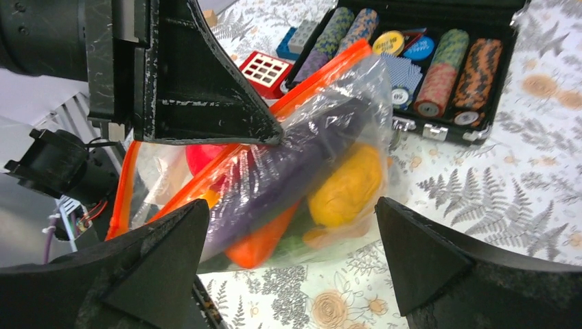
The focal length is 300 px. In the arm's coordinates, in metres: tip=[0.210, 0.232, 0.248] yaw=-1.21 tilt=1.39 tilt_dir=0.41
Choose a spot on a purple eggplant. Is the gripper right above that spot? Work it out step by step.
Purple eggplant: at (289, 167)
Spot straight below the gripper: (347, 279)
Offset right in the image ~ -0.010 m
Offset up in the image ~ 0.039 m
Image right, in the arm's axes = (cos(yaw), sin(yaw)) = (cos(-1.21), sin(-1.21)) = (0.353, -0.936)
Image up, in the arm's axes = (-sin(yaw), cos(yaw)) = (0.936, 0.353)
Move = offset right * image right + offset up * image up = -0.010 * (0.353, -0.936) + 0.039 * (0.936, 0.353) = (0.033, 0.023) m
Target = tip + move = (0.210, 0.232) + (0.033, 0.023) = (0.243, 0.255) m
Distance to move = sqrt(0.033**2 + 0.023**2) = 0.040 m
Lined up (within 0.02 m)? 0.040 >= 0.02, so no
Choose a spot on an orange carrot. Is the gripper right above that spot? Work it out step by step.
Orange carrot: at (249, 253)
Spot straight below the gripper: (347, 279)
Offset right in the image ~ -0.043 m
Offset up in the image ~ -0.011 m (measured in the arm's xy plane; from this camera angle, the point appears above the landing spot)
Image right, in the arm's axes = (cos(yaw), sin(yaw)) = (cos(-1.21), sin(-1.21)) = (0.353, -0.936)
Image up, in the arm's axes = (-sin(yaw), cos(yaw)) = (0.936, 0.353)
Move = offset right * image right + offset up * image up = -0.043 * (0.353, -0.936) + (-0.011) * (0.936, 0.353) = (-0.025, 0.036) m
Target = tip + move = (0.210, 0.232) + (-0.025, 0.036) = (0.185, 0.268) m
Distance to move = sqrt((-0.025)**2 + 0.036**2) = 0.044 m
Lined up (within 0.02 m)? 0.044 >= 0.02, so no
